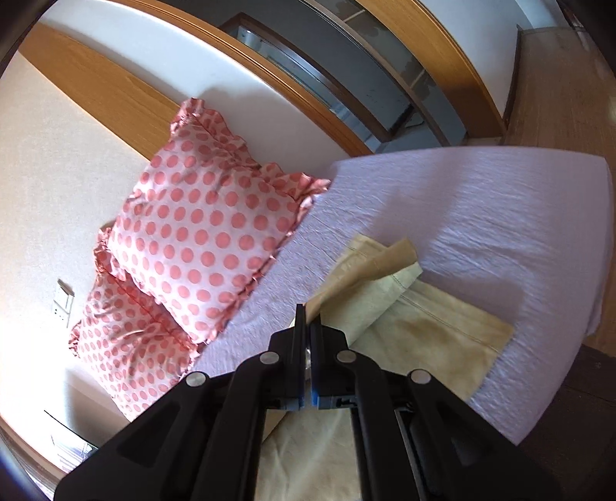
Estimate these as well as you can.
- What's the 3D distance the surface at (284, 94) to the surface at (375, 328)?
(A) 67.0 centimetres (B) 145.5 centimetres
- (A)
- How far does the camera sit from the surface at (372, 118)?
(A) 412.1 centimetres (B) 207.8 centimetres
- (B)
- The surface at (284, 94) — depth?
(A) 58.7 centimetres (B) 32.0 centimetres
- (A)
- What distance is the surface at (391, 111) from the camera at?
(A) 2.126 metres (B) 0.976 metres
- (A)
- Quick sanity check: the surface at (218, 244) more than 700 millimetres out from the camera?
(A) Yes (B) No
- (B)
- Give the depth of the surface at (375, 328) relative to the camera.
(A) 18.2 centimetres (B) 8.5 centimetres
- (A)
